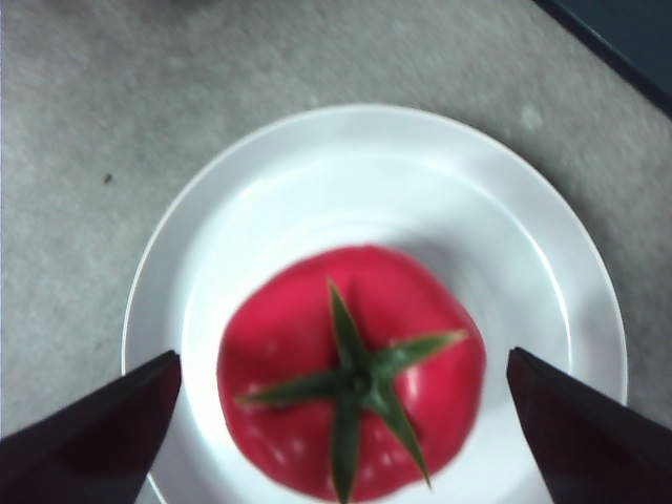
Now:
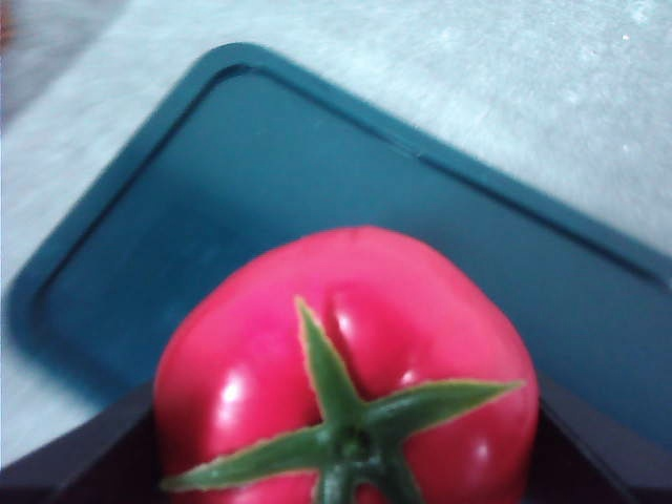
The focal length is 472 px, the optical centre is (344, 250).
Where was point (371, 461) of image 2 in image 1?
moved
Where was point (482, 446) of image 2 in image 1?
moved
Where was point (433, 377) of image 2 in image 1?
moved
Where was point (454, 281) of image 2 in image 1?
moved
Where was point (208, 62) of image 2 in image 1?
out of view
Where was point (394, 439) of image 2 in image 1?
moved
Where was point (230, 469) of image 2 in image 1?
moved
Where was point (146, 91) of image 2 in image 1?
out of view
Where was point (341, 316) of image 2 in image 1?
moved
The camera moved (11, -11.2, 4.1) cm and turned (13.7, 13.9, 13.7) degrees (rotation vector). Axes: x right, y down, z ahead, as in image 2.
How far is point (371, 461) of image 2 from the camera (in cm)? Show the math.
In image 1: it moved, so can't triangulate
Depth by eye ≈ 7.9 cm
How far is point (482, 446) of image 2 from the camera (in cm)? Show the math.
In image 1: it moved, so can't triangulate
Depth by eye ≈ 8.3 cm
